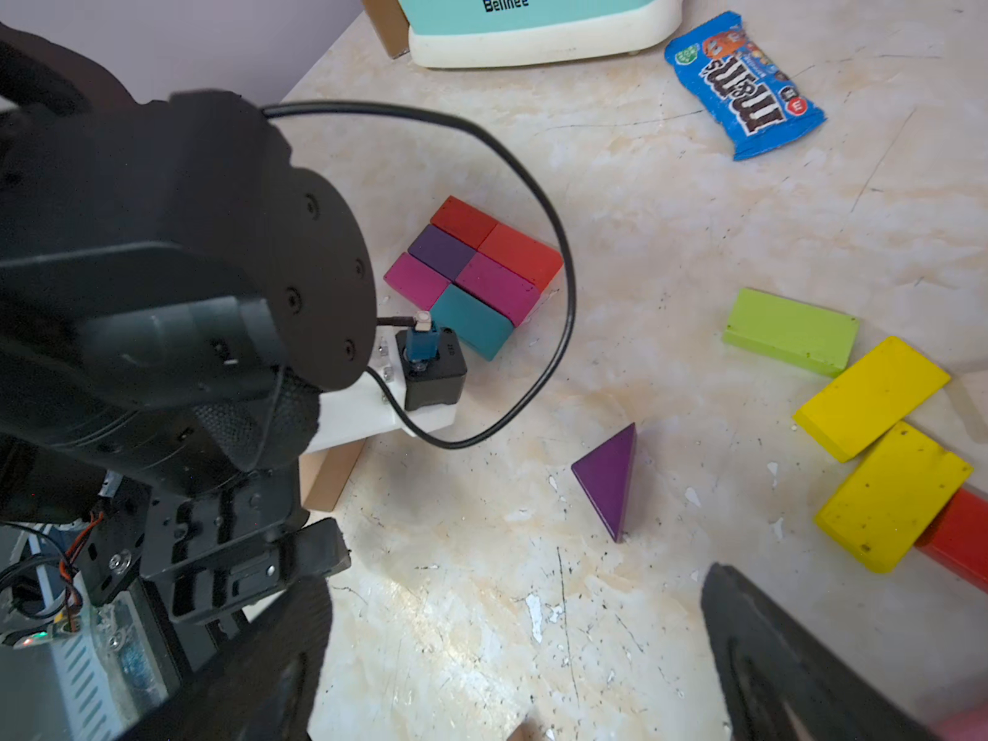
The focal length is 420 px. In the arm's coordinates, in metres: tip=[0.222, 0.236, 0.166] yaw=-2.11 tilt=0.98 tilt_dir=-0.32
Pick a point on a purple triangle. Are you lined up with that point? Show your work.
Purple triangle: at (611, 477)
Where the gripper would land if lowered straight down: (602, 593)
Error right in the picture ≈ 0.013 m
Error up in the picture ≈ 0.051 m
Picture right, in the arm's axes = (cos(yaw), sin(yaw)) = (cos(-2.11), sin(-2.11)) = (-0.513, -0.858)
Picture up, in the arm's axes = (-sin(yaw), cos(yaw)) = (0.858, -0.513)
Move = error right × picture right + error up × picture up = 0.013 × (-0.513, -0.858) + 0.051 × (0.858, -0.513) = (0.037, -0.037) m
Target = tip + move = (0.222, 0.236) + (0.037, -0.037) = (0.259, 0.199) m
Length of the move = √(0.037² + (-0.037)²) = 0.052 m
Lined up (within 0.02 m)? 0.052 ≥ 0.02, so no
